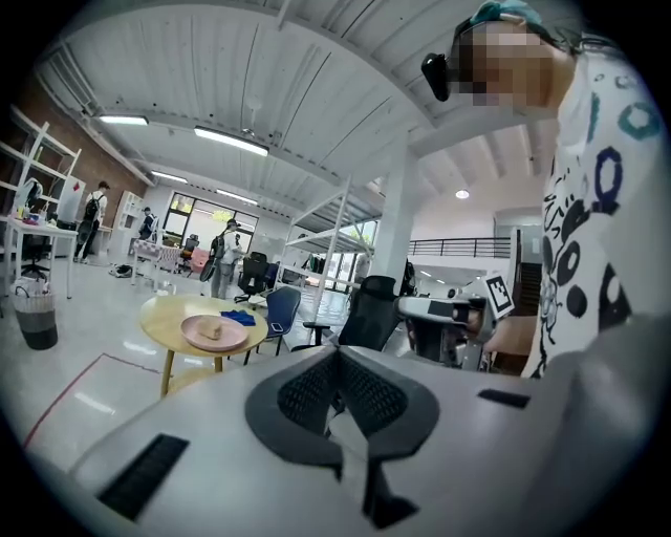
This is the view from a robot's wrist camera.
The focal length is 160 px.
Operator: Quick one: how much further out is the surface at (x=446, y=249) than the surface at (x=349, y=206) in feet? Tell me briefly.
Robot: 15.4 feet more distance.
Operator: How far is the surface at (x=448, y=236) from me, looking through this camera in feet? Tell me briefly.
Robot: Estimated at 20.1 feet.
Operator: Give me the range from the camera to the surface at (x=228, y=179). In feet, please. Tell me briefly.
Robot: 11.4 feet from the camera.
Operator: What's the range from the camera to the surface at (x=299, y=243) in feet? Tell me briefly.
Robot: The surface at (x=299, y=243) sits about 8.3 feet away.
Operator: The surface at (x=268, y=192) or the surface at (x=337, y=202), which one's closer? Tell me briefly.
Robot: The surface at (x=337, y=202) is nearer.
